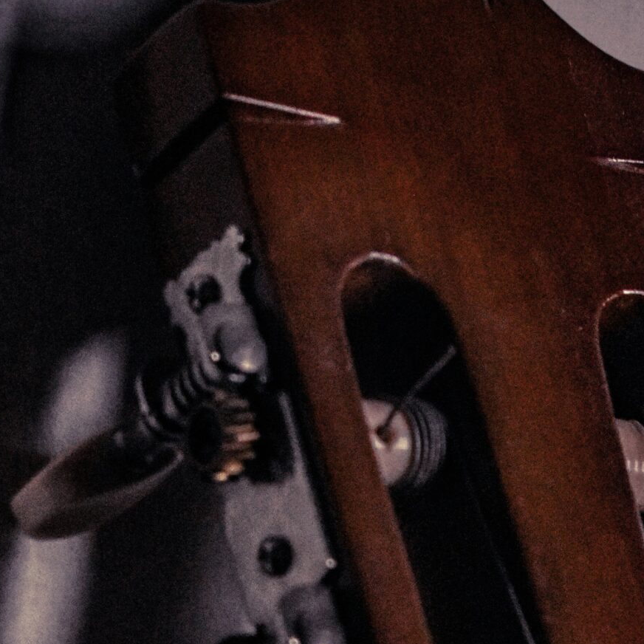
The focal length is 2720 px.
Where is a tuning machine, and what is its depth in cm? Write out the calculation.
Pixel: (167, 408)
Endpoints: (61, 537), (247, 253)
Apparent size = √((247 - 61)² + (537 - 253)²) = 339 px
Actual size ≈ 4.0 cm
Depth = focal length · actual size / apparent size = 2720 · 4.0 / 339 = 32.1 cm
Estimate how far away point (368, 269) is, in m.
0.331
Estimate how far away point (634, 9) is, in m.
0.442
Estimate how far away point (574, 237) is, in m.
0.354
